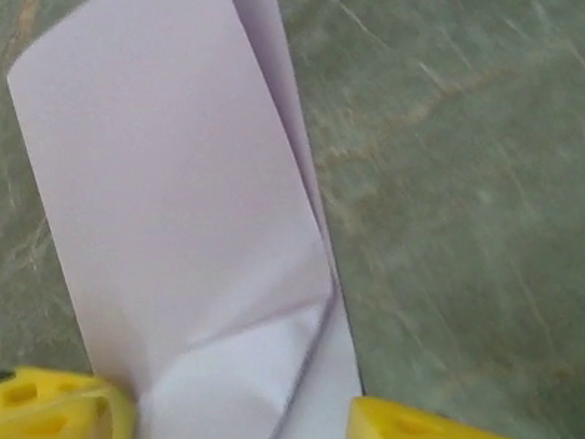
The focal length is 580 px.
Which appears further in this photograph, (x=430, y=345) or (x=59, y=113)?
(x=59, y=113)

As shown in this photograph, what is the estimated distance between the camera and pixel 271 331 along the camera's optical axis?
0.138 meters

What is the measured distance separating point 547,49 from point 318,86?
46mm

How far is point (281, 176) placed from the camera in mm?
135

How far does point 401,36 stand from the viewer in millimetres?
116

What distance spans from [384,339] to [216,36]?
0.085 meters

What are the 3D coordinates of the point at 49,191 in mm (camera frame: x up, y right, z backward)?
(10, -86, -196)

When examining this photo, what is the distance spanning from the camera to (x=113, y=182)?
0.173 metres

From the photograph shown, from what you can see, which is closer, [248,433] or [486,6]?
[486,6]

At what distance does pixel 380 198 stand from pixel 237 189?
3.9 cm

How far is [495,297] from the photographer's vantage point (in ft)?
0.355

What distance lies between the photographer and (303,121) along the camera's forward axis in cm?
13.1

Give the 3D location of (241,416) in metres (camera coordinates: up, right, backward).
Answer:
(-0.049, -0.013, -0.145)

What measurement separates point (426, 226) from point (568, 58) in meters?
0.038

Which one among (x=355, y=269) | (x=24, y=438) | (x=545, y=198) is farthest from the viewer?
(x=355, y=269)

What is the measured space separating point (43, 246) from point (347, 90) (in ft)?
0.434

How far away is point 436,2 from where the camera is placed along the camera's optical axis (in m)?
0.112

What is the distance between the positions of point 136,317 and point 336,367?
6.9cm

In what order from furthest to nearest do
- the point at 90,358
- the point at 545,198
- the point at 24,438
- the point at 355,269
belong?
the point at 90,358, the point at 355,269, the point at 545,198, the point at 24,438

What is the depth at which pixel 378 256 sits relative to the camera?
12.2 centimetres

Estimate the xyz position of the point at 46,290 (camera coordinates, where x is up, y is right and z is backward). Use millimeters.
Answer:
(-26, -89, -201)

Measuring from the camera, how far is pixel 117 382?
0.175 meters
